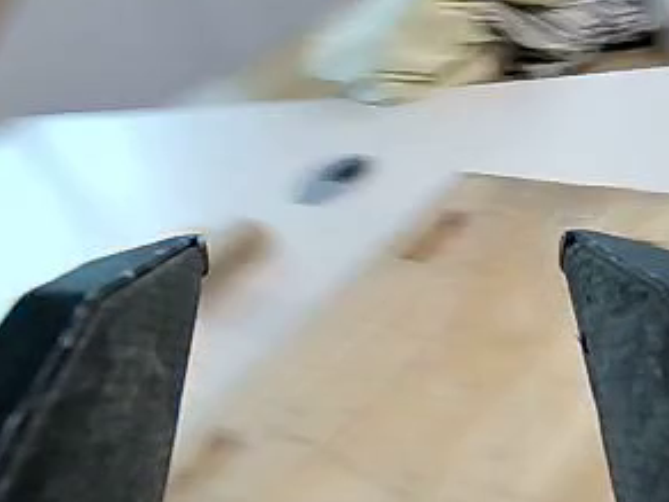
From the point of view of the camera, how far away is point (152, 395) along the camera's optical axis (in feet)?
0.28

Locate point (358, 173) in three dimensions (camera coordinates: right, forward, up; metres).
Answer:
(0.017, 0.479, 0.054)

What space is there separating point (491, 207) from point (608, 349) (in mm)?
226

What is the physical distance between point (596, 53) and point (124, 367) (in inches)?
19.86

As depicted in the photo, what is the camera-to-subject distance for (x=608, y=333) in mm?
86

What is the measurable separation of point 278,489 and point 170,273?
0.14m

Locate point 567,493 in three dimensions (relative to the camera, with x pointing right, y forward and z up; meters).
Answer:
(0.059, 0.176, -0.062)

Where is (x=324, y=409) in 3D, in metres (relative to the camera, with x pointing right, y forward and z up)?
(-0.003, 0.240, -0.054)

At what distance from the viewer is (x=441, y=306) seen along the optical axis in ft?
0.86

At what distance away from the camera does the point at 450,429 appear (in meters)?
0.21

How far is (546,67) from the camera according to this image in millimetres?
518

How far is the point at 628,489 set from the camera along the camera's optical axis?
80 mm

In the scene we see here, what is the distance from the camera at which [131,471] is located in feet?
0.26

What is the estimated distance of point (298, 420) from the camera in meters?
0.24

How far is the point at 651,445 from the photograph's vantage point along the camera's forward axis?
0.239 ft
